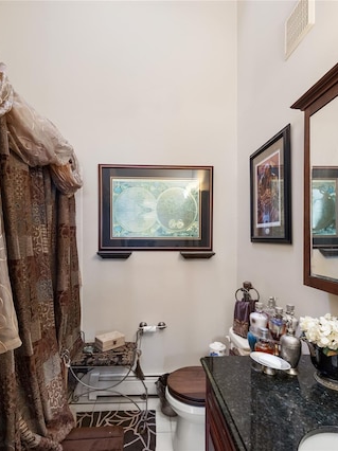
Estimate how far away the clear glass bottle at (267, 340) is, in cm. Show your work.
Edge pixels: (266, 328), (266, 353)
Actual span ≈ 9.7 cm
Span in the image = 353 − 328 = 25 px
Focal length ≈ 240 px
Distance = focal length × actual span ÷ span in the image = 240 × 9.7 ÷ 25 = 93.1 cm
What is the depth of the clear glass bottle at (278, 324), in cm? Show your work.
Edge pixels: (278, 307), (278, 341)
Actual span ≈ 13.8 cm
Span in the image = 341 − 307 = 34 px
Distance = focal length × actual span ÷ span in the image = 240 × 13.8 ÷ 34 = 97.4 cm
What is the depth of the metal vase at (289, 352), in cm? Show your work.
Edge pixels: (291, 334), (291, 375)
Actual span ≈ 14.0 cm
Span in the image = 375 − 334 = 41 px
Distance = focal length × actual span ÷ span in the image = 240 × 14.0 ÷ 41 = 82.0 cm
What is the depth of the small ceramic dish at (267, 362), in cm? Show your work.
Edge pixels: (249, 355), (291, 367)
Actual span ≈ 14.4 cm
Span in the image = √((291 − 249)² + (367 − 355)²) = 44 px
Distance = focal length × actual span ÷ span in the image = 240 × 14.4 ÷ 44 = 78.5 cm
